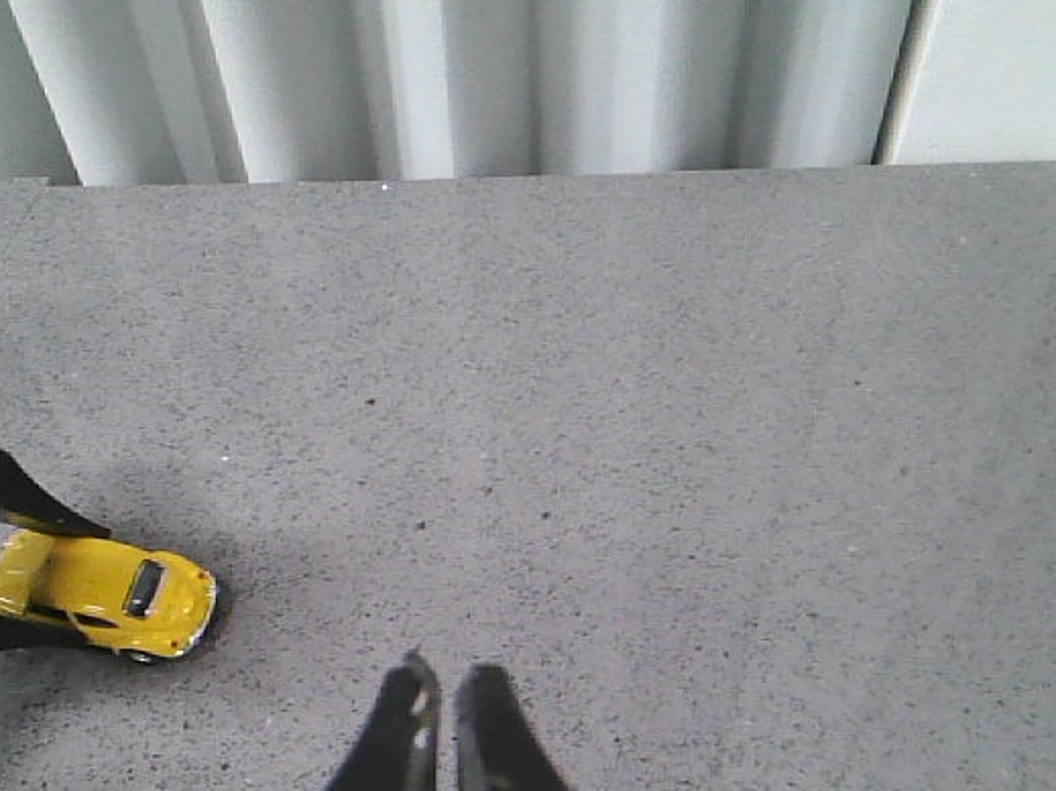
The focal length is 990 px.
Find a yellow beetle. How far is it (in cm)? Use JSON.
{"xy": [139, 604], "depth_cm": 42.4}
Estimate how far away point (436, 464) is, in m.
0.51
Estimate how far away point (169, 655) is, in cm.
42.9
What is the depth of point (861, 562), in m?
0.44
